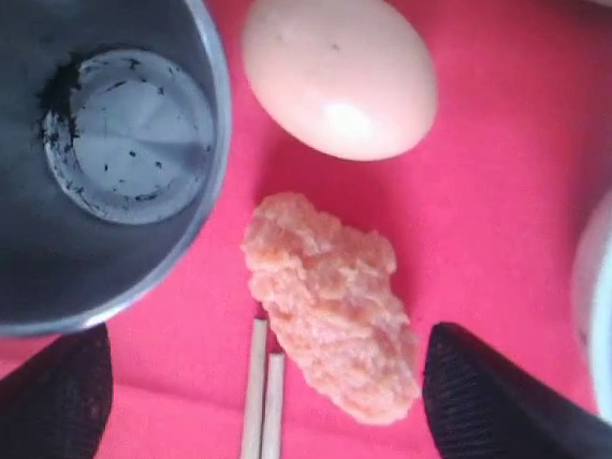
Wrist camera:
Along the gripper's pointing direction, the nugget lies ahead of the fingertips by 2.7 cm.
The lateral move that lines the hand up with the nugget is 1.7 cm right.
